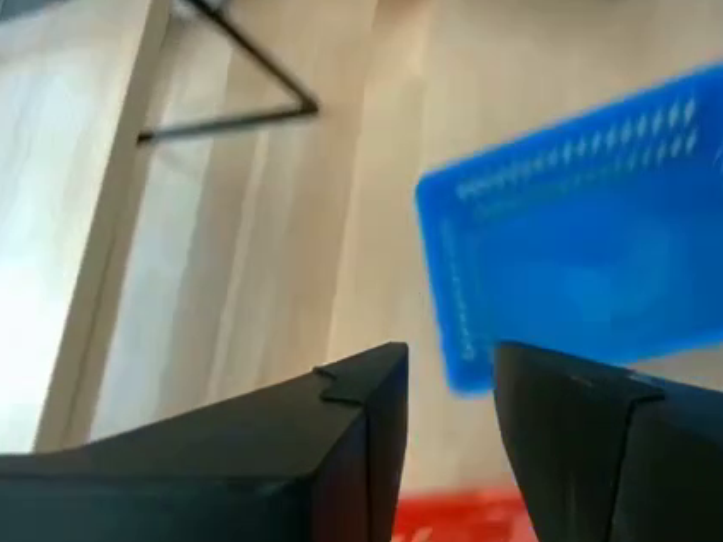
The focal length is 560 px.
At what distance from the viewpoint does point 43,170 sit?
1.015 feet

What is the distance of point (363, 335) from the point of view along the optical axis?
379 mm

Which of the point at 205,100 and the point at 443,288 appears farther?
the point at 205,100

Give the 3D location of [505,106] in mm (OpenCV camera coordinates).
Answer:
(99, -113, 377)

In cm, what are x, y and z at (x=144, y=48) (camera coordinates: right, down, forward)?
(-11.7, -12.1, 30.8)

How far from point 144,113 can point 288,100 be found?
0.634 ft

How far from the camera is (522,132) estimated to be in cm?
36.4

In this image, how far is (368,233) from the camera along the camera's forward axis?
40.2 centimetres

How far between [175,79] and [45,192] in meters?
0.31

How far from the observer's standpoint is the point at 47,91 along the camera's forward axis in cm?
33.3

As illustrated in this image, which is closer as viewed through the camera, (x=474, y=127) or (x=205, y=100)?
(x=474, y=127)

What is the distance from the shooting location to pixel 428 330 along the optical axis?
35.7 centimetres

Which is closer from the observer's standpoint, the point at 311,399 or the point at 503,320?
the point at 311,399

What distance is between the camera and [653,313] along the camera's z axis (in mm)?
285

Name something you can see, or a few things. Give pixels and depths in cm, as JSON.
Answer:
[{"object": "red basket", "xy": [443, 541], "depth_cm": 28.8}]

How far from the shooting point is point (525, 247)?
330 millimetres

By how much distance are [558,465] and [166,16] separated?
0.33 metres

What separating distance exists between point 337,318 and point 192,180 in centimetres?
21.0
